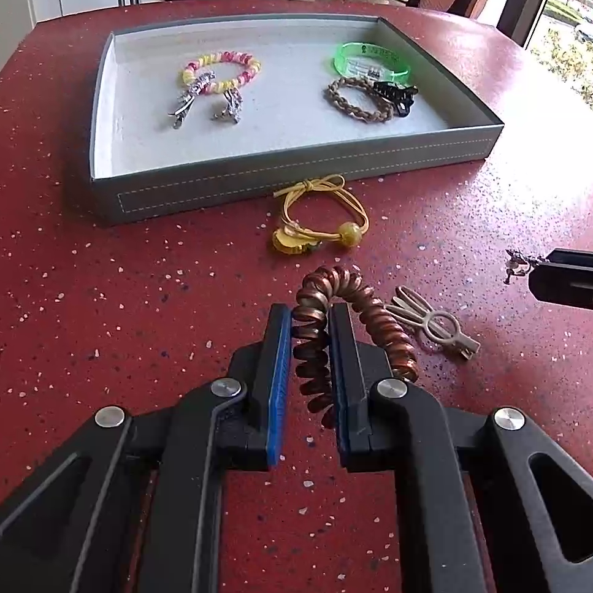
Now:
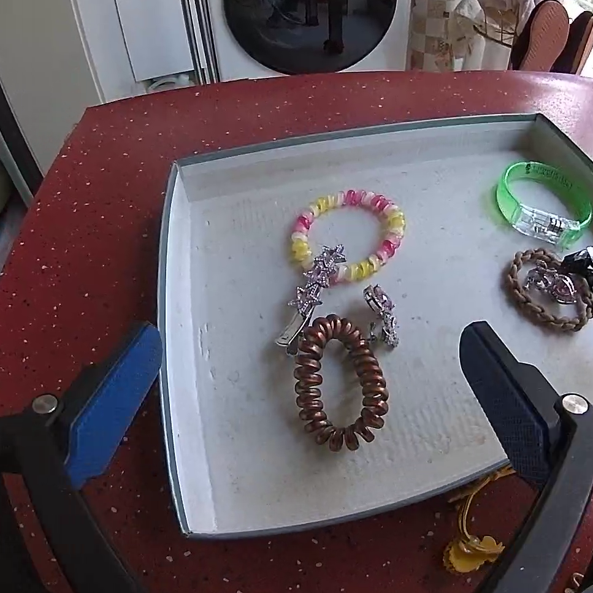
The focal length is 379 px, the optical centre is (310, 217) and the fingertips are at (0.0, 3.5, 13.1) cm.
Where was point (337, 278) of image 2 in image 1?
[209, 89]
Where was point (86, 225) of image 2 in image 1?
[39, 85]
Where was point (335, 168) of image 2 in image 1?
[219, 42]
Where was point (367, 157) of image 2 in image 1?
[242, 36]
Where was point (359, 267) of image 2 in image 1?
[224, 83]
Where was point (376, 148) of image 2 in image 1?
[250, 30]
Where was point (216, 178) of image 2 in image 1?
[137, 46]
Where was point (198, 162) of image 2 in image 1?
[127, 33]
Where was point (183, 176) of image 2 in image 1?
[115, 42]
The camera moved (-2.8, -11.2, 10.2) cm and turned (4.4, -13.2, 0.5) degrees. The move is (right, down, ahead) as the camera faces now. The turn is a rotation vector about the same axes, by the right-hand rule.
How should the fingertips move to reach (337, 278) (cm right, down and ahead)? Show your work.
Same point in image 1: (209, 89)
Lens distortion: too large to triangulate
Estimated depth ≈ 19.7 cm
Right of the camera = (x − centre x) × depth ÷ focal length = (337 − 310) × 19.7 ÷ 379 = 1.4 cm
Down from the camera = (y − centre y) × depth ÷ focal length = (278 − 217) × 19.7 ÷ 379 = 3.2 cm
From the fingertips = (right, down, depth) − fingertips = (1.4, 3.2, 19.7) − (0.0, 3.5, 13.1) = (1.4, -0.3, 6.6) cm
Is that point where the fingertips would close? no
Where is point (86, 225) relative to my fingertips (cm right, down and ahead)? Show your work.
Same point in image 1: (39, 85)
Lens distortion: too large to triangulate
Estimated depth ≈ 24.8 cm
Right of the camera ≈ -16.8 cm
Down from the camera ≈ 0.6 cm
From the fingertips = (right, down, depth) − fingertips = (-16.8, 0.6, 24.8) − (0.0, 3.5, 13.1) = (-16.8, -2.9, 11.7) cm
Is that point where the fingertips would close? no
